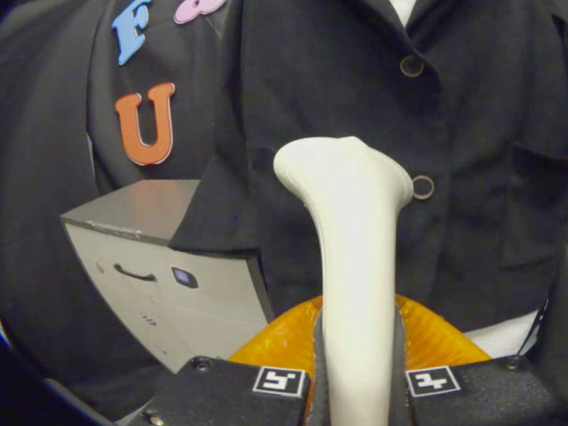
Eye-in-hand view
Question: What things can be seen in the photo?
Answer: dark jacket, foam-like letters, grey box-like picture or object, white handled object, gripper

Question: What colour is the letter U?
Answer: orange

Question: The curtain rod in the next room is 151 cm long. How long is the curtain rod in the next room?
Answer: 151 cm

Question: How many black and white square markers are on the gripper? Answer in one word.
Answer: Two

Question: Give the depth of the spot at pixel column 370, row 60 relative to the camera. (Unit: m)
Answer: 0.203 meters

Question: Tell me if the black blazer at column 407, row 130 is nearer to the camera than 0.1 meters.
Answer: No

